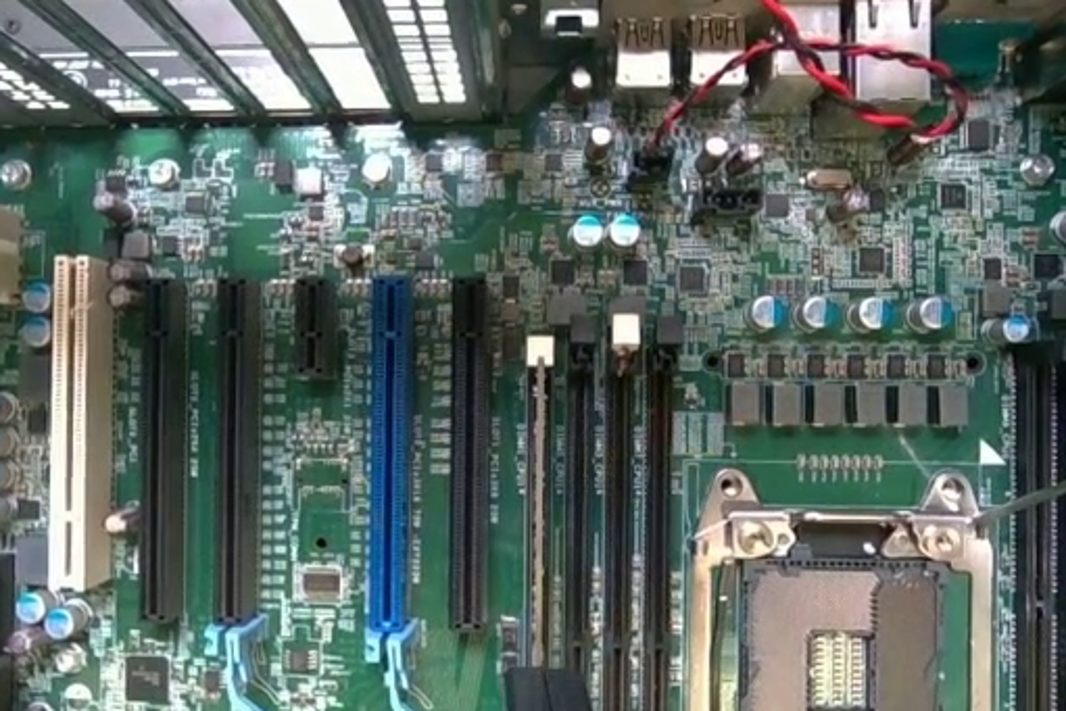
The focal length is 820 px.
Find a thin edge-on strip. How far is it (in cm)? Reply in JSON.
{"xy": [539, 482], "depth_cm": 21.2}
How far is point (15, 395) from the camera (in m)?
0.224
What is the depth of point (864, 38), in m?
0.184
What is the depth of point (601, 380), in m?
0.214
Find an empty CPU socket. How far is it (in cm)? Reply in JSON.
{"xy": [837, 659], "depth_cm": 21.0}
